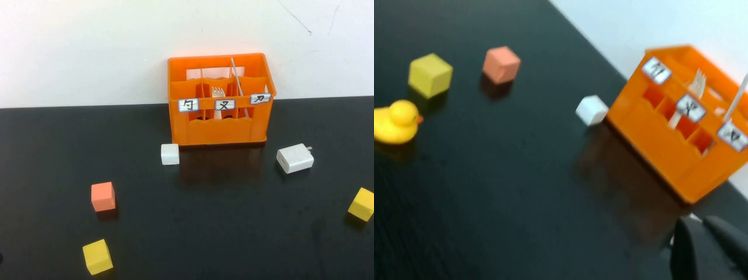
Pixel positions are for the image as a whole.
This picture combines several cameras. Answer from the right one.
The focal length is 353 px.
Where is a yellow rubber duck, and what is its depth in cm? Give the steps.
Pixel: (396, 121)
Endpoints: (398, 101), (398, 143)
Apparent size = 143 - 101 = 42 px
True size ≈ 4.6 cm
Depth = focal length × true size / apparent size = 353 × 4.6 / 42 = 38.7 cm
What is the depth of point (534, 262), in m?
0.365
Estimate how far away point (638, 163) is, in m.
0.539
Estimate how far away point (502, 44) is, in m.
0.597
